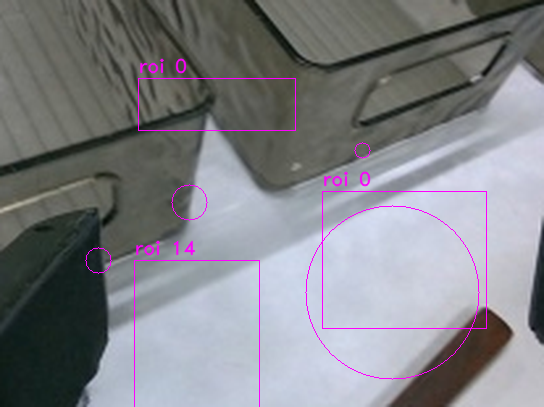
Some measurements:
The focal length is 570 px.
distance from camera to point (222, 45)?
~23.2 centimeters
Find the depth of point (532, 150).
~29.8 centimeters
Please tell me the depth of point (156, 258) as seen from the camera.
~22.4 centimeters
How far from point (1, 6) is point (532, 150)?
~27.9 centimeters
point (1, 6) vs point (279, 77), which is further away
point (1, 6)
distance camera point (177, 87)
~19.4 centimeters
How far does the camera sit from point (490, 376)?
~22.3 centimeters
